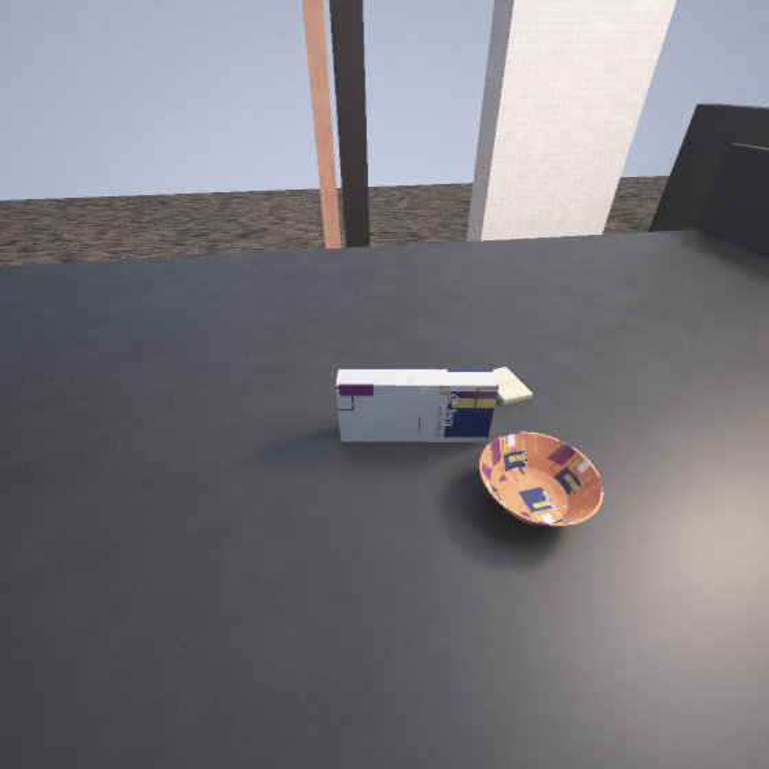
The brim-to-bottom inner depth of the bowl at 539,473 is 26 millimetres.
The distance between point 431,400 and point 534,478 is 112 millimetres.
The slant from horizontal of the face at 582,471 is 59 degrees.
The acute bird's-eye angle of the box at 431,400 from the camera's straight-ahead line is 89 degrees.
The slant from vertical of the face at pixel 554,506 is 90 degrees.
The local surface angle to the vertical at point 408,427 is 0 degrees.
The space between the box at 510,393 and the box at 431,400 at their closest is 42 millimetres.
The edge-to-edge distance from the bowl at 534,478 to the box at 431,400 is 21 millimetres.
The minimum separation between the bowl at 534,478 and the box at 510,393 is 76 millimetres.
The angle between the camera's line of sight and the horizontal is 38 degrees.
